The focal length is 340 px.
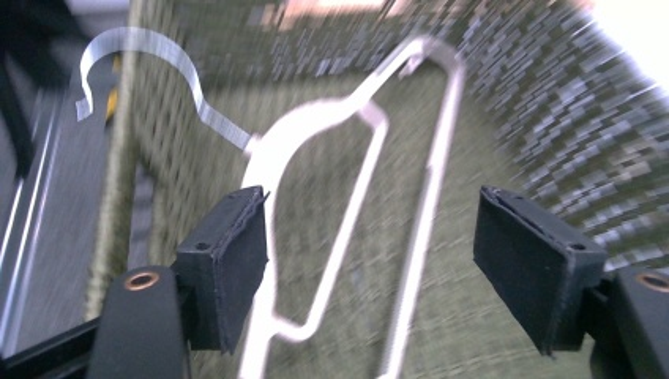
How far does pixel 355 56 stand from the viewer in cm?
30.8

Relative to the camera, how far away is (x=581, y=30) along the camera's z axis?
20.5cm

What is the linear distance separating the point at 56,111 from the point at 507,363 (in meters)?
1.38

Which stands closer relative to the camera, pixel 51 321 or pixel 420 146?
pixel 420 146

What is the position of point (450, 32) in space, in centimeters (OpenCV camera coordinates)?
(10.5, -14.3, 31.0)

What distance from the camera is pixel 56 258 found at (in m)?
0.87

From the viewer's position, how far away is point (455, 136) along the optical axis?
29.2cm

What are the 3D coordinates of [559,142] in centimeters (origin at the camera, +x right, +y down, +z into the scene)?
(15.4, -3.2, 23.3)

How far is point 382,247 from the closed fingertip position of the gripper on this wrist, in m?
0.13

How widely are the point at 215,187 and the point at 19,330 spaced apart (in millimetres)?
882

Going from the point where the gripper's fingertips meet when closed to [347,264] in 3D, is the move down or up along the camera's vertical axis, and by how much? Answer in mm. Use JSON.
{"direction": "down", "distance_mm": 43}

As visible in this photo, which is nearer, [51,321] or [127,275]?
[127,275]

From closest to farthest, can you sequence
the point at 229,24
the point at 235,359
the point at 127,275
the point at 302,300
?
1. the point at 127,275
2. the point at 235,359
3. the point at 302,300
4. the point at 229,24

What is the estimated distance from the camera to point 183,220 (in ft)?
0.68

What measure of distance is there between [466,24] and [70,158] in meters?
1.15

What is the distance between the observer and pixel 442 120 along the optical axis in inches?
11.74

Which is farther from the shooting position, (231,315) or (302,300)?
(302,300)

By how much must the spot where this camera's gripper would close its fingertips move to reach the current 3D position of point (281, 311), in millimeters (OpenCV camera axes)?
(-43, 69, 101)

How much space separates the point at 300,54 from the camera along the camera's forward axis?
29.5 cm

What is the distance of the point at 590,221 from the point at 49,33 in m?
1.36

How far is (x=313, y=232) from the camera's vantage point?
0.793 feet

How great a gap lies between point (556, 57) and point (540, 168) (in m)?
0.08

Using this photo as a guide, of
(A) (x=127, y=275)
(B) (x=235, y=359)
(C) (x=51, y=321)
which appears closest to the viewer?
(A) (x=127, y=275)

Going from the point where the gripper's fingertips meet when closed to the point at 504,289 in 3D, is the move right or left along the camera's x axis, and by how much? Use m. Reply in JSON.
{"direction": "right", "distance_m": 0.035}

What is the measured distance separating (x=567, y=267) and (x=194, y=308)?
7.4 cm

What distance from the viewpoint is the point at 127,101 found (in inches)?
5.71

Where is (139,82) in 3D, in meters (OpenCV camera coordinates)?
(-0.093, -0.051, 0.162)
